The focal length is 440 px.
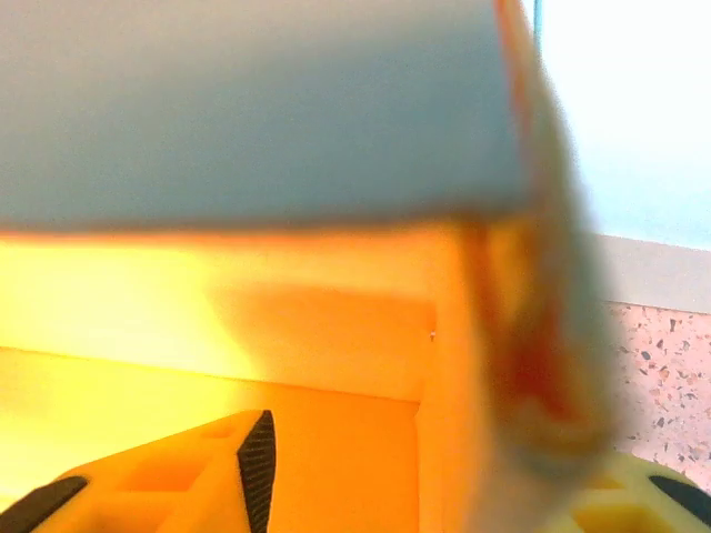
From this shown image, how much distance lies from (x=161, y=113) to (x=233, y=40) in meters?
0.04

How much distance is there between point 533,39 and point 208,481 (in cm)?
14.0

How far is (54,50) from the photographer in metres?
0.17

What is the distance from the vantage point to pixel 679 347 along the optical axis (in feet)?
0.50

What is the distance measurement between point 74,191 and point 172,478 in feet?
0.40

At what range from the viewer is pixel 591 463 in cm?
6.8

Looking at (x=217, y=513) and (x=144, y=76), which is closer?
(x=217, y=513)

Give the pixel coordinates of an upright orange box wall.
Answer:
(444, 422)

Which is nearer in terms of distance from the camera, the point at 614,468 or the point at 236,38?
the point at 614,468

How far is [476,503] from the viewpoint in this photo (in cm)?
7.9

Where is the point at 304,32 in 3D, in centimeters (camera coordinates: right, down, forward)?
(-2.0, -8.9, 16.2)

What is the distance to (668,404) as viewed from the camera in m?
0.15

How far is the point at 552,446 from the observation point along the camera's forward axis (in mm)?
72

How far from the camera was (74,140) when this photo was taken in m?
0.16

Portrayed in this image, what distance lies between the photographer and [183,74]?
0.540 ft

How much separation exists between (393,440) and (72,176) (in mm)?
145

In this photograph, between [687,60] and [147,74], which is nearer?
[687,60]

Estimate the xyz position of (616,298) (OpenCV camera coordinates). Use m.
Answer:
(0.091, 0.010, 0.152)
